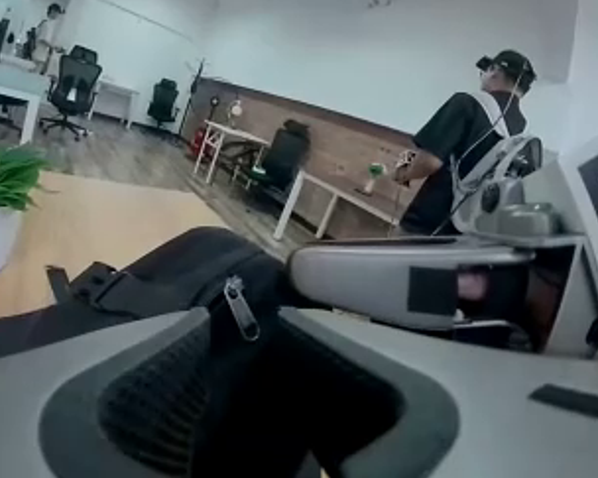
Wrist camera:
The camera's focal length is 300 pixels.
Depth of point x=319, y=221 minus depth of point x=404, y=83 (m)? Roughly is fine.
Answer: 0.8 m
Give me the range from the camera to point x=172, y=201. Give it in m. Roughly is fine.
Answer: 0.7 m
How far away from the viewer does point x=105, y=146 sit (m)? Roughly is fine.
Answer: 3.1 m
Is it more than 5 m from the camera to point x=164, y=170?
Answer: no
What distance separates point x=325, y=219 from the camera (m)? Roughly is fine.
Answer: 3.3 m
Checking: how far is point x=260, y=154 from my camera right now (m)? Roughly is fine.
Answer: 3.7 m
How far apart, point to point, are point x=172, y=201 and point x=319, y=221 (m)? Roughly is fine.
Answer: 2.8 m
